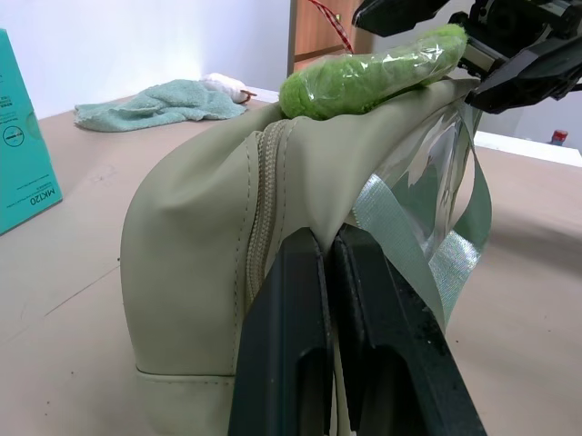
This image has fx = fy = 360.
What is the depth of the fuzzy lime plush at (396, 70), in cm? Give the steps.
Physical size ≈ 7.2 cm
Edges: (280, 103), (462, 52)
Apparent size = sqrt((462 - 280)^2 + (103 - 52)^2) = 189 px
Depth = focal length * physical size / apparent size = 360 * 7.2 / 189 = 13.7 cm
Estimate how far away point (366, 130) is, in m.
0.12
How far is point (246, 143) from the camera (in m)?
0.12
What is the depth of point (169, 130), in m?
0.56
